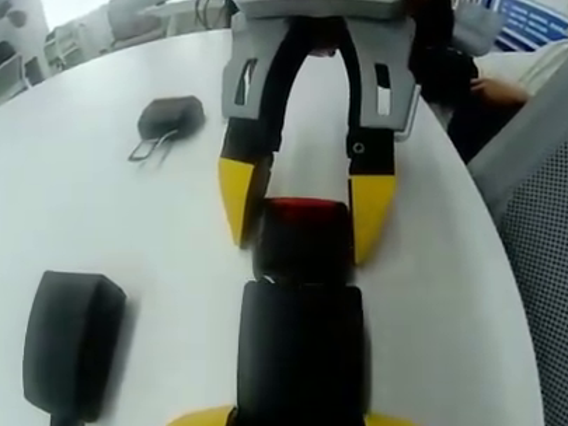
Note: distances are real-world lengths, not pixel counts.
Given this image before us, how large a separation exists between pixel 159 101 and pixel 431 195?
24.4 cm

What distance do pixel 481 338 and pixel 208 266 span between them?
157 millimetres

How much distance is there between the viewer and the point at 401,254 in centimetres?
16.2

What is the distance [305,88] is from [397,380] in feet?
0.970

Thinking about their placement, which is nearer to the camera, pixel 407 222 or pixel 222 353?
pixel 222 353

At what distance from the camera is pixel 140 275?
0.154 m

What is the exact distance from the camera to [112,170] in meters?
0.224

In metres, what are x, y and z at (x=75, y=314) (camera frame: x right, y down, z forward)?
(-0.099, 0.042, 0.109)

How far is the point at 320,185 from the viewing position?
200mm

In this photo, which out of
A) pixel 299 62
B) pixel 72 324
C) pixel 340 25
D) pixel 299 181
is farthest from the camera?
pixel 299 181

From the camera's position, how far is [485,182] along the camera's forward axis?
0.738ft

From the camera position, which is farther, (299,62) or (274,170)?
(274,170)

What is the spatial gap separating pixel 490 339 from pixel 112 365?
0.665 ft

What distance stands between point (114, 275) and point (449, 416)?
19.7cm

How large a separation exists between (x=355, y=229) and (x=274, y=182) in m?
0.078

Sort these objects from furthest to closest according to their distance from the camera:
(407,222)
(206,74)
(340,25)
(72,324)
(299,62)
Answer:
(206,74) → (407,222) → (299,62) → (340,25) → (72,324)

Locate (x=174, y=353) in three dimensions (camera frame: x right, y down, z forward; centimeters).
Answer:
(-5.3, 6.5, 12.3)

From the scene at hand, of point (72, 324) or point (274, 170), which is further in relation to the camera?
point (274, 170)

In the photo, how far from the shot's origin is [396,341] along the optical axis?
0.127 meters

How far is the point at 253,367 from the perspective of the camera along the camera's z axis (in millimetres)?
93

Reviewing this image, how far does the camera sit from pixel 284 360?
93 millimetres

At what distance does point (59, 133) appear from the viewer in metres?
0.297

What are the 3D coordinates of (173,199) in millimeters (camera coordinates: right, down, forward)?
(-75, -11, 194)
